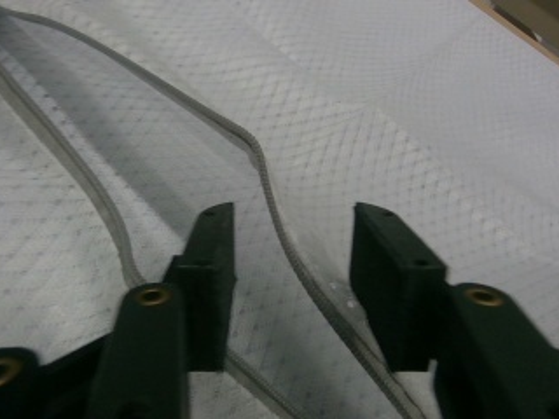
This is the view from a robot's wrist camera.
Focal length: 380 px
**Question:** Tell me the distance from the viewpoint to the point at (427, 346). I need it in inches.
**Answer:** around 3.0 inches

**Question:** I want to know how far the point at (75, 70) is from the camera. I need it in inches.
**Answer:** around 6.0 inches

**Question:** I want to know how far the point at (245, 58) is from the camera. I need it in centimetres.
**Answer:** around 18.7 centimetres

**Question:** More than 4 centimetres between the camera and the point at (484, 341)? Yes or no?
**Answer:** yes

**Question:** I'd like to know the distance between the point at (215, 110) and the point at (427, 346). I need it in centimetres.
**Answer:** around 12.6 centimetres

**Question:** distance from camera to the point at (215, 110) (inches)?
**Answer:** around 6.5 inches

